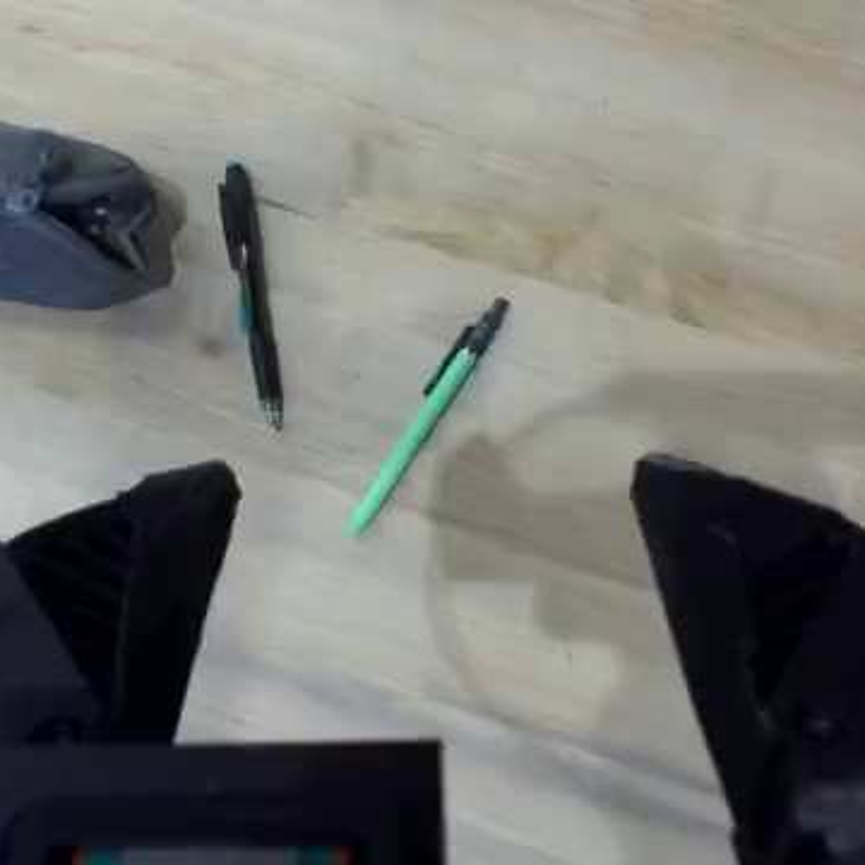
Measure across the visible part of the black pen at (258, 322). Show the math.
Real size ≈ 14.3 cm
Endpoints: (229, 164), (278, 429)
Apparent size = sqrt((278 - 229)^2 + (429 - 164)^2) = 269 px
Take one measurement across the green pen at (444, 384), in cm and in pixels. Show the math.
Real size ≈ 14.4 cm
Endpoints: (348, 529), (501, 299)
Apparent size = sqrt((501 - 348)^2 + (529 - 299)^2) = 276 px
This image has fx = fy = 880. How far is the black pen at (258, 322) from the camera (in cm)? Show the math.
Distance from the camera = focal length * real size / apparent size = 880 * 14.3 / 269 = 46.8 cm
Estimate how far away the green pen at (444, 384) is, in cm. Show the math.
Distance from the camera = focal length * real size / apparent size = 880 * 14.4 / 276 = 45.9 cm
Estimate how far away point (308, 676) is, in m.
0.47
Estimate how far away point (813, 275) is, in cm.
43.7
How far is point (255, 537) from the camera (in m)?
0.47
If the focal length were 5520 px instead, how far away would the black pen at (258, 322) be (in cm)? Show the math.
Distance from the camera = focal length * real size / apparent size = 5520 * 14.3 / 269 = 293.4 cm
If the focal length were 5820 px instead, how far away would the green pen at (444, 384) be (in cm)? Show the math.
Distance from the camera = focal length * real size / apparent size = 5820 * 14.4 / 276 = 303.7 cm
